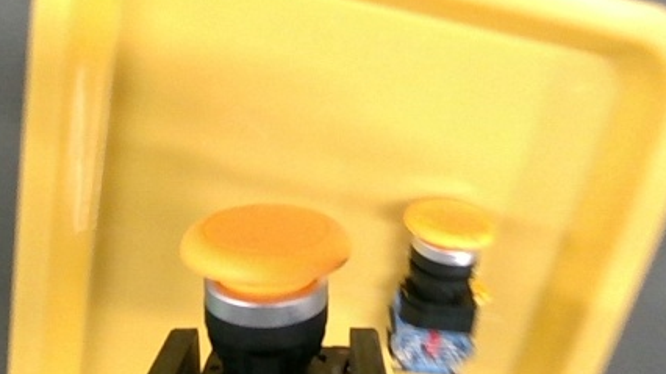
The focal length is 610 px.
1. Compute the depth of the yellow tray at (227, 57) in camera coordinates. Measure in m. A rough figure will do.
About 0.27 m from the camera.
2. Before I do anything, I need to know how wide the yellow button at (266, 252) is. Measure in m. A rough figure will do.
My estimate is 0.04 m.
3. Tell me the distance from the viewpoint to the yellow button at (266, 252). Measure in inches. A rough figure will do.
That's 5 in.
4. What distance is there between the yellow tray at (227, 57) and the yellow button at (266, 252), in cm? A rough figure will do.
Close to 15 cm.
